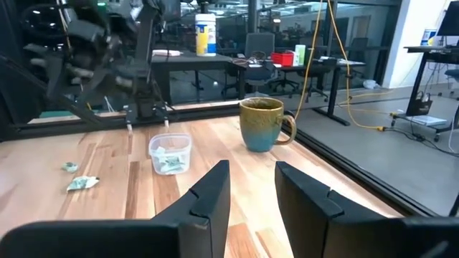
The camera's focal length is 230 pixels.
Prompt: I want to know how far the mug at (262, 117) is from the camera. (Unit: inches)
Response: Approximately 19.6 in.

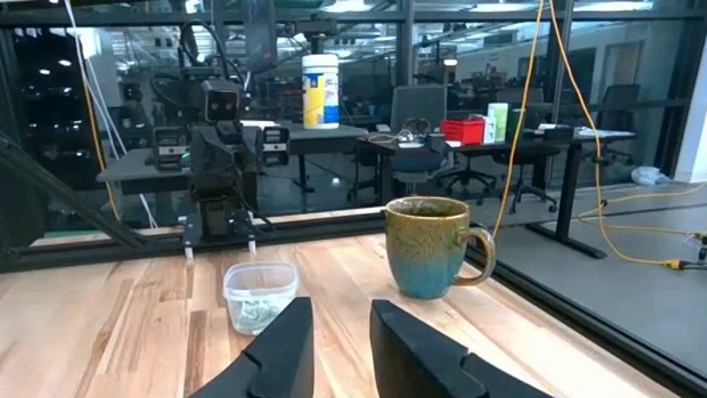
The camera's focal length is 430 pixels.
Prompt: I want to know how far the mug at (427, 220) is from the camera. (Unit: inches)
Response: Approximately 19.2 in.

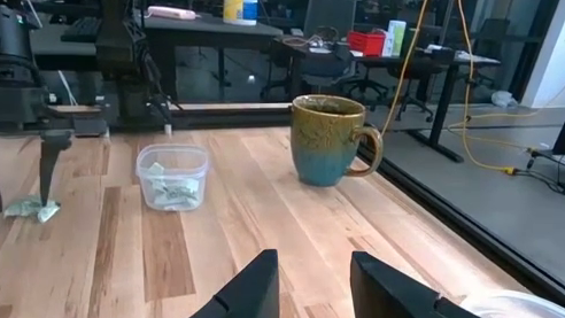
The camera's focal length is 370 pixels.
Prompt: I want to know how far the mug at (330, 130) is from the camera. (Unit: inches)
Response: Approximately 18.9 in.

